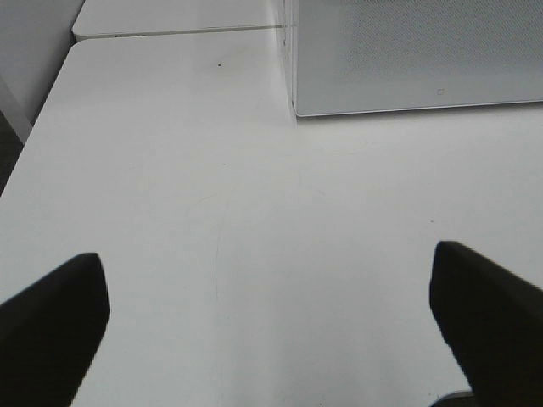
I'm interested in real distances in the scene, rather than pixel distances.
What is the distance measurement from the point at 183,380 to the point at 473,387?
282 millimetres

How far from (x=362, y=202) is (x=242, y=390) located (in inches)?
8.68

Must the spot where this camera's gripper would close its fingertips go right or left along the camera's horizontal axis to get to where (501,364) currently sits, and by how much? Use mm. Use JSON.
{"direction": "right", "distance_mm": 50}

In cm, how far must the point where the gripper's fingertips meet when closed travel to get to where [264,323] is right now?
25.9

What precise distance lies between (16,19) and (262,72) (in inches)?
13.58

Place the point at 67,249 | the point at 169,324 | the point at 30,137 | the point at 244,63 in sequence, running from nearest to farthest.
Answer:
the point at 169,324, the point at 67,249, the point at 30,137, the point at 244,63

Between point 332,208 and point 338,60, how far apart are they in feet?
0.542

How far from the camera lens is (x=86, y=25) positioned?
73.4 cm

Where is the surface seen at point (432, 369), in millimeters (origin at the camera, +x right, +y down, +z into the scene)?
(128, 145, 333)

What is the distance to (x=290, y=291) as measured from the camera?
0.383m

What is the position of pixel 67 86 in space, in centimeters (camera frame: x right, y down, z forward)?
(-29.7, -14.5, 61.9)

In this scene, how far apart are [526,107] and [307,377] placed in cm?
43.3

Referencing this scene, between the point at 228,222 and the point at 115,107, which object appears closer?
the point at 228,222

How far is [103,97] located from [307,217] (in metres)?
0.356

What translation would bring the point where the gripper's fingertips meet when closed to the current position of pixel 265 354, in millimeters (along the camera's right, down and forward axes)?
(-3, 108, 226)

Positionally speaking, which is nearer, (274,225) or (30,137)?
(274,225)

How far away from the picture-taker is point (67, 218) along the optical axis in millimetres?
453

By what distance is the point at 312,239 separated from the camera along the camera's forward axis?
41.9 centimetres

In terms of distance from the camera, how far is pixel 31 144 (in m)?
0.537

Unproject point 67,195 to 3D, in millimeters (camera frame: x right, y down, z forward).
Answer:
(-228, 12, 476)

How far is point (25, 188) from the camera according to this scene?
486 millimetres

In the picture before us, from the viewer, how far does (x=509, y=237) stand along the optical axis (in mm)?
408

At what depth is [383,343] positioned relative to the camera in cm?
34.8

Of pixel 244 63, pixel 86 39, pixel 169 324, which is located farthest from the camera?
pixel 86 39

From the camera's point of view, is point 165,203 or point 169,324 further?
point 165,203

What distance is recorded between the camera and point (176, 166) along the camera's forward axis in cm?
49.8

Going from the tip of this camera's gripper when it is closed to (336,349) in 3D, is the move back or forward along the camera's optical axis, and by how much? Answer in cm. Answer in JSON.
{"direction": "forward", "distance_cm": 22.6}
